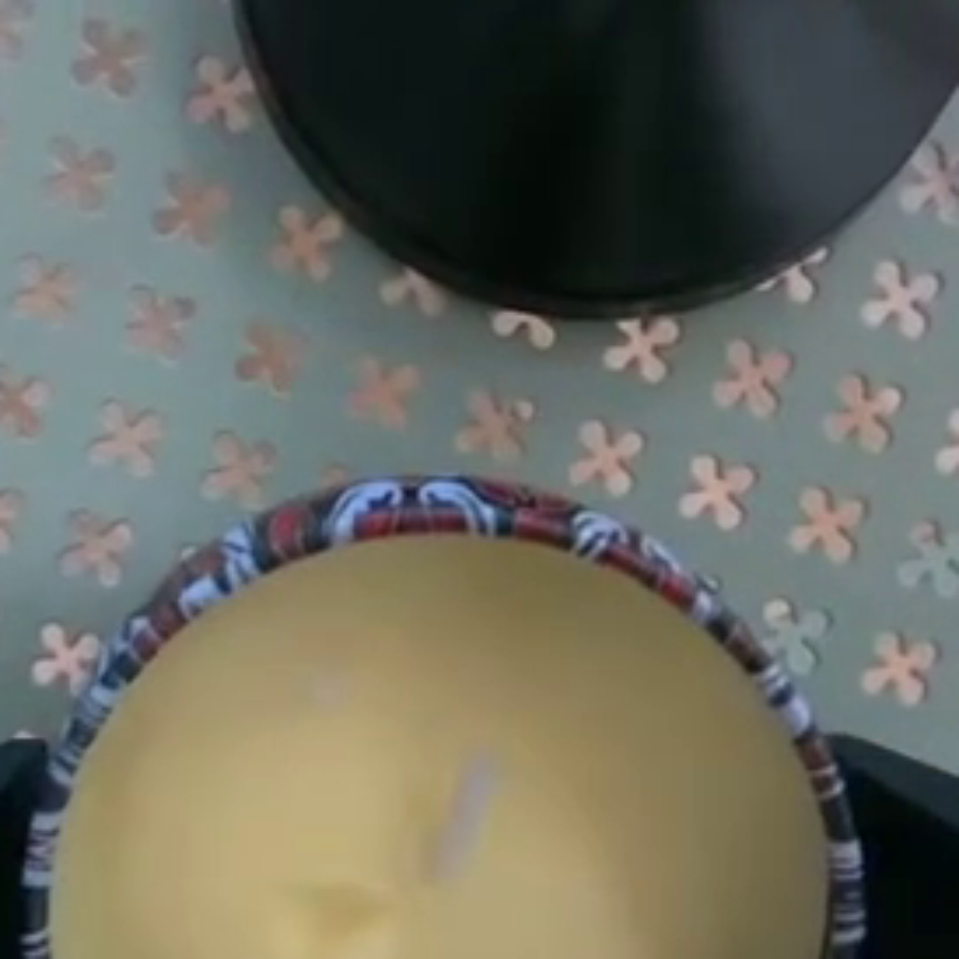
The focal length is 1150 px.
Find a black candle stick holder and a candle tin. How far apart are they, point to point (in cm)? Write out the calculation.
Black candle stick holder: at (614, 110), depth: about 9.3 cm
Candle tin: at (439, 873), depth: about 9.6 cm
Gap in the image plane: about 6.5 cm
Depth gap = 9.6 - 9.3 = 0.3 cm
Total distance = sqrt(gap in the image plane^2 + depth gap^2) = sqrt(6.5^2 + 0.3^2) = 6.5 cm
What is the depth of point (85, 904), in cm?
8.9
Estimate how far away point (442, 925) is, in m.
0.096
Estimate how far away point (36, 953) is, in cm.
8.5
